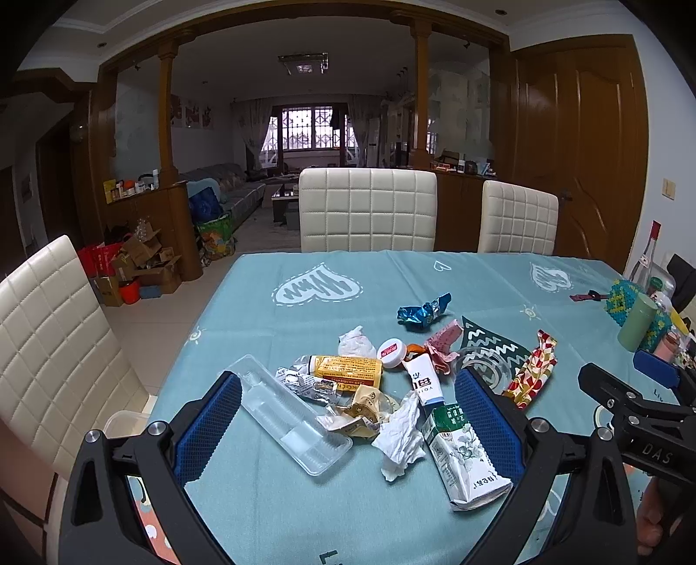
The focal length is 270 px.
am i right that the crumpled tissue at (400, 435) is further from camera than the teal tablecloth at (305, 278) No
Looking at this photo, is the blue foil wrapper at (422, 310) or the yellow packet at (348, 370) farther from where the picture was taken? The blue foil wrapper
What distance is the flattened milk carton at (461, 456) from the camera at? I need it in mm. Around 189 mm
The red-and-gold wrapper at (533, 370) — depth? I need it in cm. Around 28.6 cm
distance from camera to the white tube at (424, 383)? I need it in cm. Around 27.1 cm
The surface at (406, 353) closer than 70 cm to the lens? Yes
